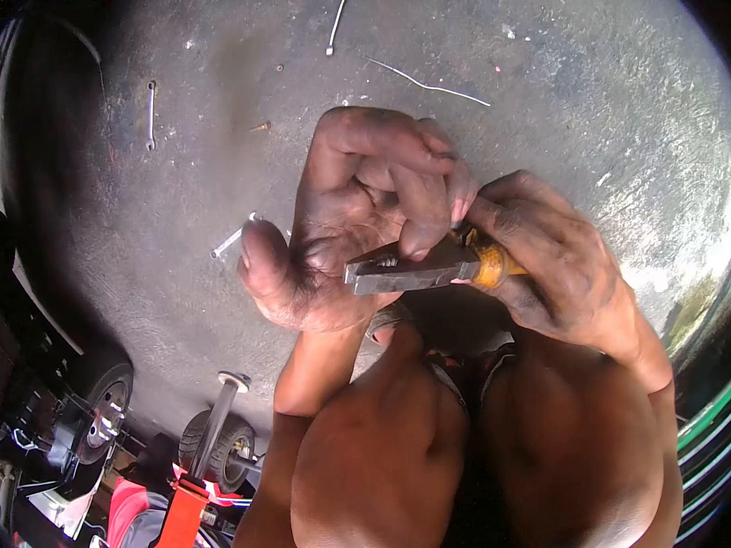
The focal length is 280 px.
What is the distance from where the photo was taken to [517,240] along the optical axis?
0.123 meters

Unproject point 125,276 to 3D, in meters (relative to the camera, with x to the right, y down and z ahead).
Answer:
(-0.771, 0.004, 0.655)

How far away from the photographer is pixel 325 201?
118 millimetres

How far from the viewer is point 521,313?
0.504 ft

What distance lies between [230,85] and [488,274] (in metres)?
0.458

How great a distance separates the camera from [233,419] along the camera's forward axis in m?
1.044

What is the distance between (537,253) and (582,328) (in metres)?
0.063

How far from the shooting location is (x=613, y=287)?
0.389ft

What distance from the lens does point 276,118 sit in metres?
0.371

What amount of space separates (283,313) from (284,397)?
0.213m

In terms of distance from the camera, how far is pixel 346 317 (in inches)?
5.84

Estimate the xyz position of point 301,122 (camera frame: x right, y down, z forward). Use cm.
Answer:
(-9.5, -23.0, 37.3)

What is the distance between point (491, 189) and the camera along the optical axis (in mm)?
165

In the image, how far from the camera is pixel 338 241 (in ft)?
0.442

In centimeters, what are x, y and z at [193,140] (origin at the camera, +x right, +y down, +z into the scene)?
(-30.6, -24.4, 39.4)
